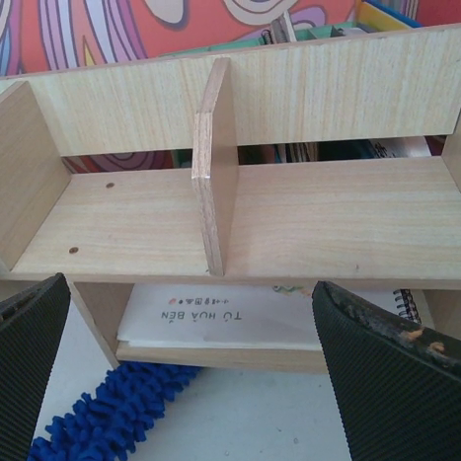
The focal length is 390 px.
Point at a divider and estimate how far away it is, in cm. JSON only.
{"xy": [216, 165], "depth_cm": 25.4}
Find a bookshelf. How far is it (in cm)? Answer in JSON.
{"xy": [409, 222], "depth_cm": 29.5}
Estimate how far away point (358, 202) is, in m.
0.32
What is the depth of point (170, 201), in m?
0.37
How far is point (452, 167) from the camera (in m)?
0.32
